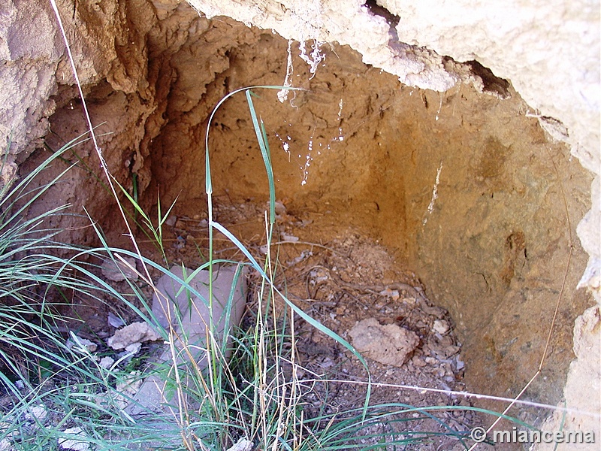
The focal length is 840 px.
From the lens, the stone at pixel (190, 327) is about 139.5 cm away.
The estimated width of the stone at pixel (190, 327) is 14.5 cm.
